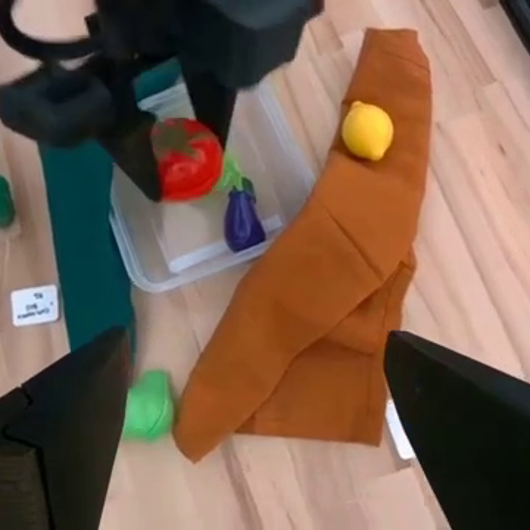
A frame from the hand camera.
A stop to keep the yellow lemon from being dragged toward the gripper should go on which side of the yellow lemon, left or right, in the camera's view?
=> left
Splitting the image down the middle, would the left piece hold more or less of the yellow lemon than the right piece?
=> less
